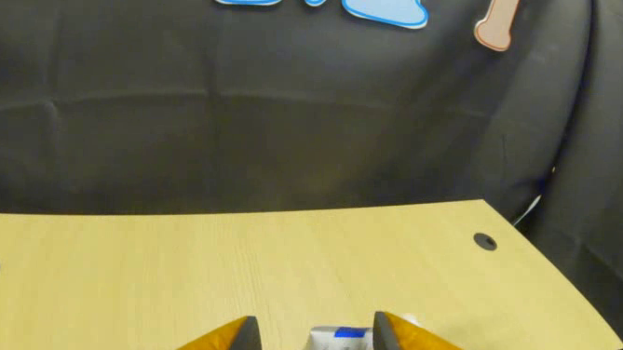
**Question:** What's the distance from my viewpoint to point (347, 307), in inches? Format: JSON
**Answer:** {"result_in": 14.3}

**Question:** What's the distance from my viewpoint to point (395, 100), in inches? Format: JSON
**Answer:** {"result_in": 23.5}

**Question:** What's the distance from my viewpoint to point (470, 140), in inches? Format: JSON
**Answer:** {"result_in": 27.0}

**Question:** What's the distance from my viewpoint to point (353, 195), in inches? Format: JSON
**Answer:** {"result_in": 28.3}

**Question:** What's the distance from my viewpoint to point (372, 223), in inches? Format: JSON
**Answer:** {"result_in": 21.9}

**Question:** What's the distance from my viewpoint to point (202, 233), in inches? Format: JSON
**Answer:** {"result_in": 18.0}

